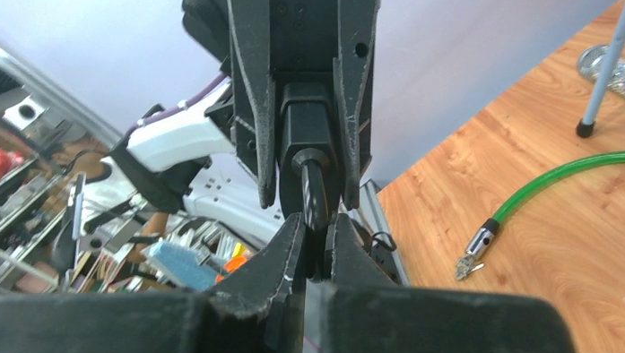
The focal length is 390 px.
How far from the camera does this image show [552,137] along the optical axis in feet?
1.793

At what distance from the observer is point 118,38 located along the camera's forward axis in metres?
0.689

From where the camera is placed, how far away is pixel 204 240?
4.369 ft

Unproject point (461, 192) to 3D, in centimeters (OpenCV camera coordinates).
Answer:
(24.2, 2.5, 61.4)

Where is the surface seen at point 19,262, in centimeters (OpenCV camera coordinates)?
(-286.4, 83.8, 384.5)

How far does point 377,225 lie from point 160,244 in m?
0.569

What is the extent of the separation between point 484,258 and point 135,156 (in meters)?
0.470

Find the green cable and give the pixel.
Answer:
[579,165]

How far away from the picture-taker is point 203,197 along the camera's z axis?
528 mm

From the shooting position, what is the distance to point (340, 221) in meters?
0.128

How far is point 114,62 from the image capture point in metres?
0.709

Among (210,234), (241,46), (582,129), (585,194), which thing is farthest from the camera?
(210,234)

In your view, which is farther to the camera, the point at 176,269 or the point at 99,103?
the point at 176,269

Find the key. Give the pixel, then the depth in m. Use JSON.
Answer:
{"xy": [313, 183], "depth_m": 0.140}

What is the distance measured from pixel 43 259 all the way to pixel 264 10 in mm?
4715

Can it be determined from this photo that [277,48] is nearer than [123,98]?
Yes

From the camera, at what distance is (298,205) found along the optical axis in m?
0.156

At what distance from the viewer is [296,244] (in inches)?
4.19

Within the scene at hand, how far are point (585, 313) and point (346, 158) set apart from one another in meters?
0.359
